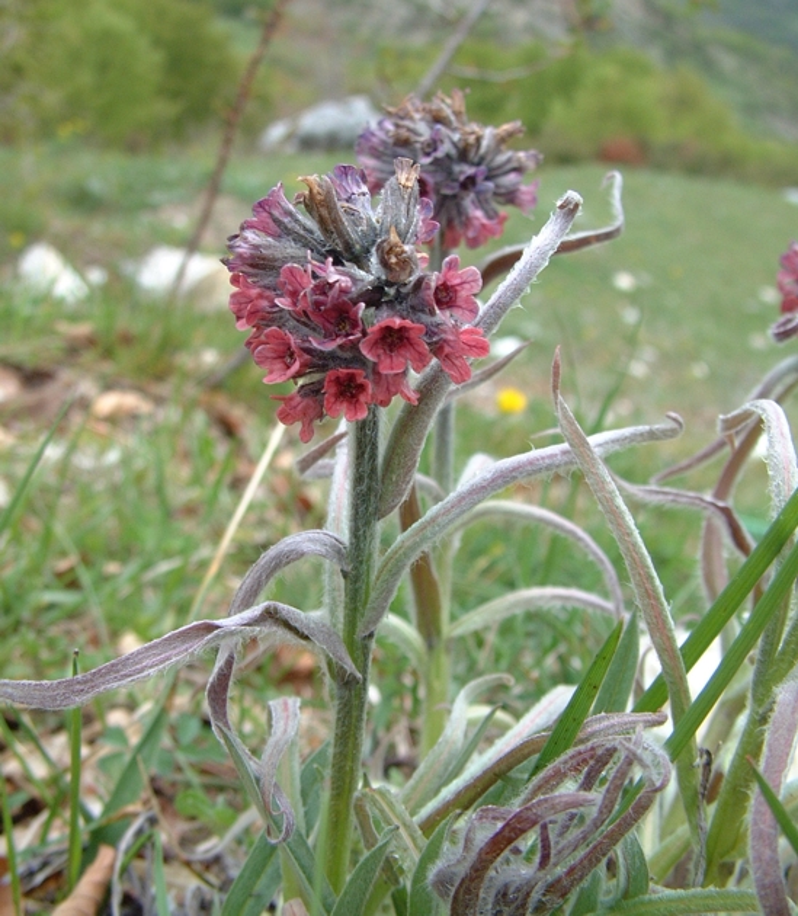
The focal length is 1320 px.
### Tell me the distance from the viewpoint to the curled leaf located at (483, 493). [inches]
Around 9.7 in.

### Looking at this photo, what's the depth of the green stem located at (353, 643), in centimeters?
Around 25.1 cm.

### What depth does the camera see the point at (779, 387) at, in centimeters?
Around 31.6 cm.

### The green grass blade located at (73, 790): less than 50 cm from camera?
Yes.

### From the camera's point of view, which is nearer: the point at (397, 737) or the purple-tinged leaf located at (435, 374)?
The purple-tinged leaf located at (435, 374).

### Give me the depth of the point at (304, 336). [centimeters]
Around 23.4 cm.

